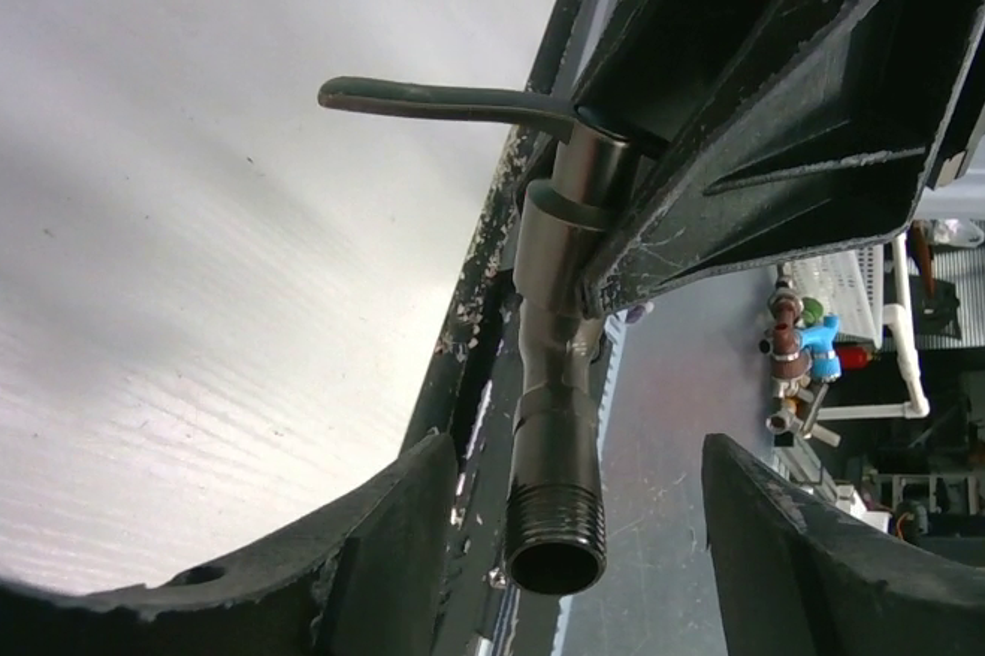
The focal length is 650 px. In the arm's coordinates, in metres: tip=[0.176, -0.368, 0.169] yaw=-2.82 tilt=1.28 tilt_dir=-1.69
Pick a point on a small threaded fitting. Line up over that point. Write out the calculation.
Small threaded fitting: pixel (555, 514)
Going straight down, the gripper lands at: (223, 454)
Error right in the image ≈ -0.025 m, ignoring height (the point only appears right of the landing spot because of the viewpoint)
Error up in the image ≈ -0.015 m
Image right, in the arm's axes = (cos(yaw), sin(yaw)) = (cos(-2.82), sin(-2.82)) = (-0.949, -0.316)
Image up, in the arm's axes = (-sin(yaw), cos(yaw)) = (0.316, -0.949)
Move = error right × image right + error up × image up = -0.025 × (-0.949, -0.316) + (-0.015) × (0.316, -0.949) = (0.019, 0.022) m
New position = tip + move = (0.176, -0.368) + (0.019, 0.022) = (0.195, -0.346) m
Length of the move = √(0.019² + 0.022²) = 0.029 m
Lined up before the move (within 0.02 m)? 0.029 ≥ 0.02, so no
